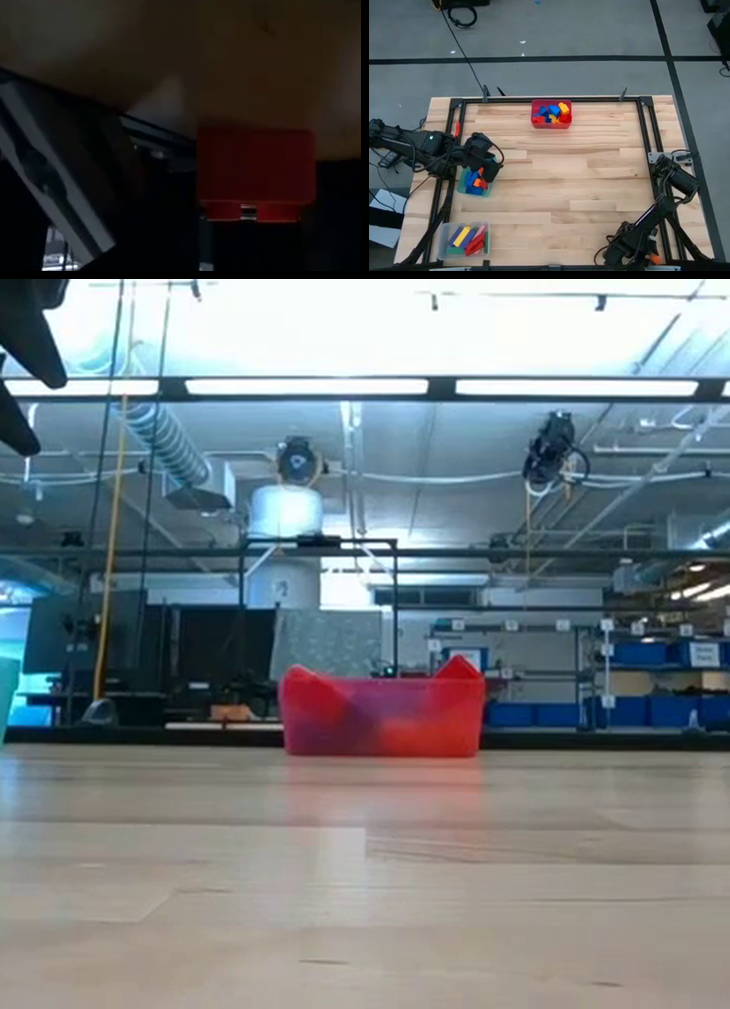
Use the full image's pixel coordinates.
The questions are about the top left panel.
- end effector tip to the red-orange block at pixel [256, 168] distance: 0.018 m.
